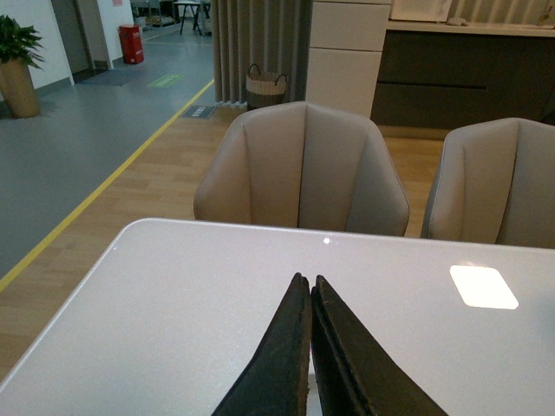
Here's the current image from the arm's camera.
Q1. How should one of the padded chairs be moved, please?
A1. Grip the backrest firmly and slide it slowly.

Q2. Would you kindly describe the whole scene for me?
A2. A white table with rounded corners fills the foreground, with padded chairs on its far side and dark gripper fingers reaching in from the bottom edge. Behind it are a wood-look floor, a grey walkway with a yellow line, and some cabinets. A green plant stands at the left, and a red object is visible further back.

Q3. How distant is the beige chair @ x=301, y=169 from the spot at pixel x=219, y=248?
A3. About 278 mm, straight-line.

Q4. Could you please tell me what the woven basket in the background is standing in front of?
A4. The woven basket is standing in front of a curtain.

